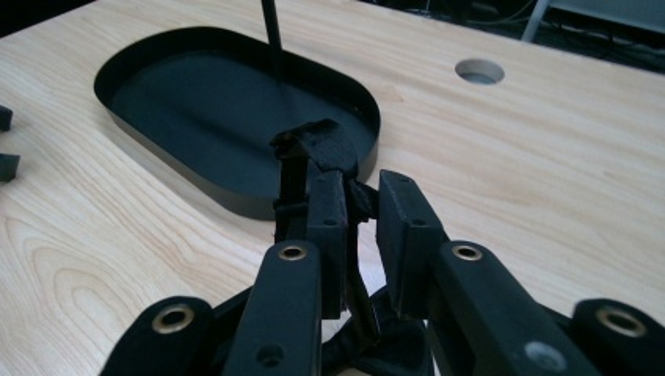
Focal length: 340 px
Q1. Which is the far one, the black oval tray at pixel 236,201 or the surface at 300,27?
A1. the surface at 300,27

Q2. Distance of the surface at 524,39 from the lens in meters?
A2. approximately 1.396 metres

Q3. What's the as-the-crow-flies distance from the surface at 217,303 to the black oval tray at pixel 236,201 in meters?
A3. approximately 0.066 metres

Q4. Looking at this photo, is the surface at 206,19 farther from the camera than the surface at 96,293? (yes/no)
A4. yes

